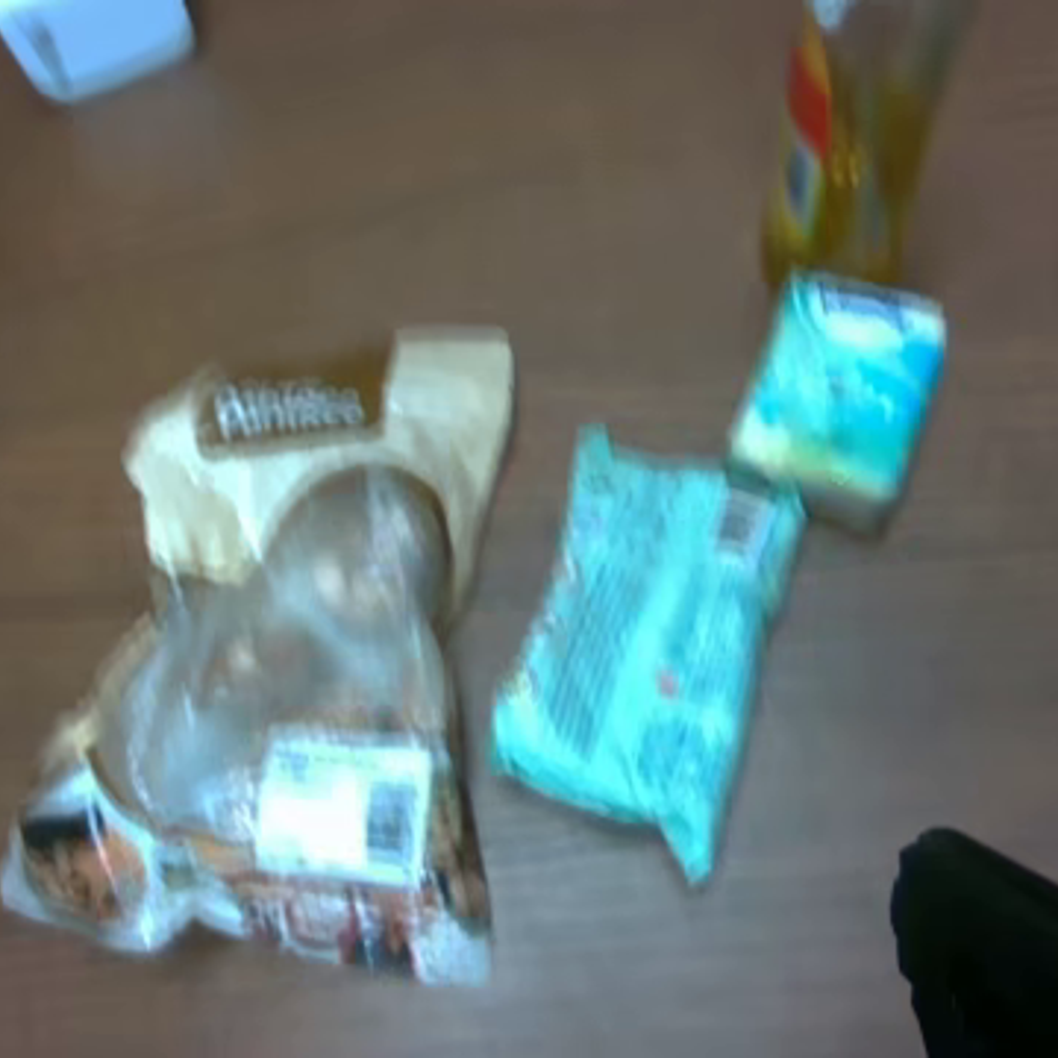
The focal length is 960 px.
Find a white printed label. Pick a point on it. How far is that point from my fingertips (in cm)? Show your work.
Where the fingertips would meet: at (438, 875), depth ~ 9.5 cm
White printed label: at (342, 821), depth ~ 27.9 cm
Ahead = object depth - fingertip depth = 27.9 - 9.5 = 18.4 cm
Right of the fingertips ~ -2.9 cm
Down from the fingertips ~ 5.2 cm
Straight-line distance = sqrt(ahead**2 + right**2 + down**2) = sqrt(18.4**2 + (-2.9)**2 + 5.2**2) = 19.3 cm
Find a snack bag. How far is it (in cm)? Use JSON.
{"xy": [251, 803], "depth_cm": 28.3}
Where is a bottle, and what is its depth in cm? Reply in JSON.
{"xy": [877, 45], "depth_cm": 25.3}
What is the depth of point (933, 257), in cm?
35.1
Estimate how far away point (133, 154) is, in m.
0.47
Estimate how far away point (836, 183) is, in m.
0.30
